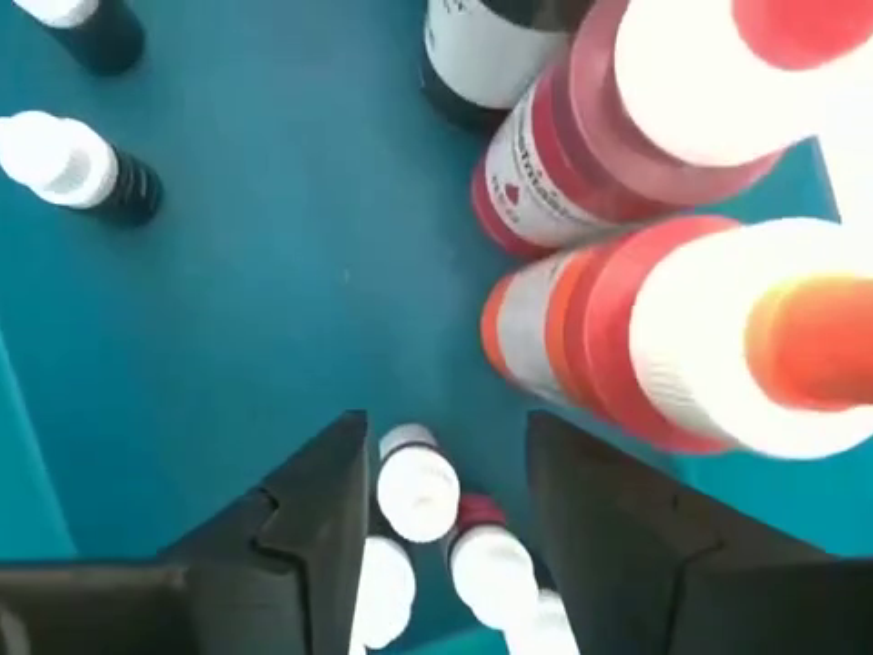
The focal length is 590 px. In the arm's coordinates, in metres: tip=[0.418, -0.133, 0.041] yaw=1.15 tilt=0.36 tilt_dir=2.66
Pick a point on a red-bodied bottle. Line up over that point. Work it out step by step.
Red-bodied bottle: at (590, 153)
Spot straight below the gripper: (425, 399)
Gap right in the picture ≈ 0.018 m
Gap up in the picture ≈ 0.044 m
Picture right, in the arm's axes = (cos(yaw), sin(yaw)) = (cos(1.15), sin(1.15)) = (0.408, 0.913)
Picture up, in the arm's axes = (-sin(yaw), cos(yaw)) = (-0.913, 0.408)
Move = gap right × picture right + gap up × picture up = 0.018 × (0.408, 0.913) + 0.044 × (-0.913, 0.408) = (-0.033, 0.034) m
Target = tip + move = (0.418, -0.133) + (-0.033, 0.034) = (0.385, -0.099) m
Length of the move = √((-0.033)² + 0.034²) = 0.047 m
Lined up to begin with (within 0.02 m)? 0.047 ≥ 0.02, so no
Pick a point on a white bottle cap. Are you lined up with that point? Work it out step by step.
White bottle cap: at (417, 490)
Spot straight below the gripper: (425, 399)
Gap right in the picture ≈ -0.005 m
Gap up in the picture ≈ -0.013 m
Picture right, in the arm's axes = (cos(yaw), sin(yaw)) = (cos(1.15), sin(1.15)) = (0.408, 0.913)
Picture up, in the arm's axes = (-sin(yaw), cos(yaw)) = (-0.913, 0.408)
Move = gap right × picture right + gap up × picture up = -0.005 × (0.408, 0.913) + (-0.013) × (-0.913, 0.408) = (0.010, -0.010) m
Target = tip + move = (0.418, -0.133) + (0.010, -0.010) = (0.428, -0.143) m
Length of the move = √(0.010² + (-0.010)²) = 0.014 m
Lined up (within 0.02 m)? 0.014 < 0.02, so yes
